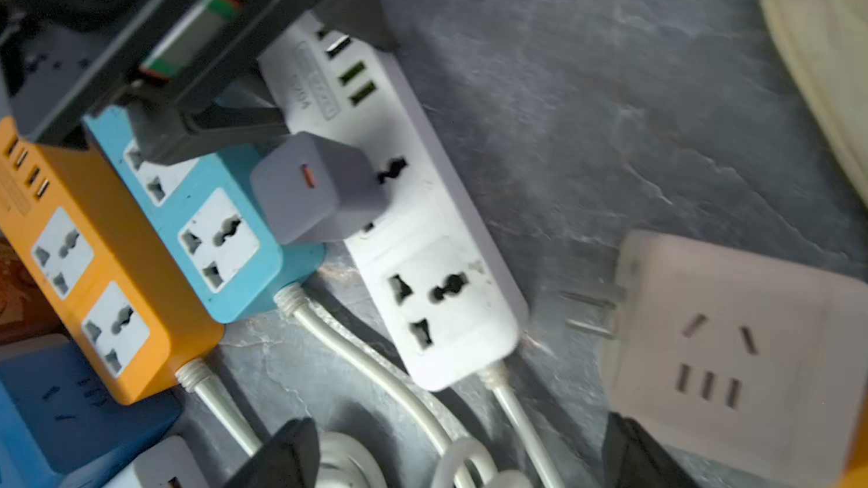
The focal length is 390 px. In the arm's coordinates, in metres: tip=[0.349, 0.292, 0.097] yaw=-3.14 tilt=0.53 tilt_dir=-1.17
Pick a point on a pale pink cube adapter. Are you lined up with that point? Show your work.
Pale pink cube adapter: pixel (741, 354)
Going straight down, the gripper lands at: (487, 372)
Offset right in the image ≈ 0.074 m
Offset up in the image ≈ 0.019 m
Image right, in the arm's axes = (cos(yaw), sin(yaw)) = (cos(-3.14), sin(-3.14)) = (-1.000, -0.002)
Image up, in the arm's axes = (-sin(yaw), cos(yaw)) = (0.002, -1.000)
Move = offset right × image right + offset up × image up = 0.074 × (-1.000, -0.002) + 0.019 × (0.002, -1.000) = (-0.074, -0.019) m
Target = tip + move = (0.349, 0.292) + (-0.074, -0.019) = (0.275, 0.273) m
Length of the move = √((-0.074)² + (-0.019)²) = 0.076 m
Lined up (within 0.02 m)? 0.076 ≥ 0.02, so no
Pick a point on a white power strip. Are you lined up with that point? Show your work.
White power strip: pixel (439, 270)
Going straight down, the gripper lands at: (487, 372)
Offset right in the image ≈ -0.019 m
Offset up in the image ≈ 0.035 m
Image right, in the arm's axes = (cos(yaw), sin(yaw)) = (cos(-3.14), sin(-3.14)) = (-1.000, -0.002)
Image up, in the arm's axes = (-sin(yaw), cos(yaw)) = (0.002, -1.000)
Move = offset right × image right + offset up × image up = -0.019 × (-1.000, -0.002) + 0.035 × (0.002, -1.000) = (0.019, -0.035) m
Target = tip + move = (0.349, 0.292) + (0.019, -0.035) = (0.368, 0.257) m
Length of the move = √(0.019² + (-0.035)²) = 0.040 m
Lined up (within 0.02 m)? 0.040 ≥ 0.02, so no
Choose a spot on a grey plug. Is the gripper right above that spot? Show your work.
Grey plug: pixel (317, 191)
Going straight down, the gripper lands at: (487, 372)
Offset right in the image ≈ -0.051 m
Offset up in the image ≈ 0.061 m
Image right, in the arm's axes = (cos(yaw), sin(yaw)) = (cos(-3.14), sin(-3.14)) = (-1.000, -0.002)
Image up, in the arm's axes = (-sin(yaw), cos(yaw)) = (0.002, -1.000)
Move = offset right × image right + offset up × image up = -0.051 × (-1.000, -0.002) + 0.061 × (0.002, -1.000) = (0.051, -0.061) m
Target = tip + move = (0.349, 0.292) + (0.051, -0.061) = (0.400, 0.231) m
Length of the move = √(0.051² + (-0.061)²) = 0.080 m
Lined up (within 0.02 m)? 0.080 ≥ 0.02, so no
